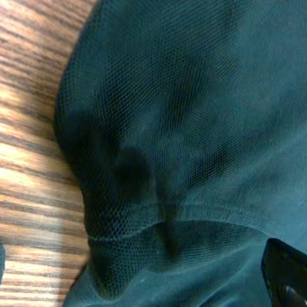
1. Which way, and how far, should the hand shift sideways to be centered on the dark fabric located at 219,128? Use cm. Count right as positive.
+3.2
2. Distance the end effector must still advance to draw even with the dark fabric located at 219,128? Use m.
0.026
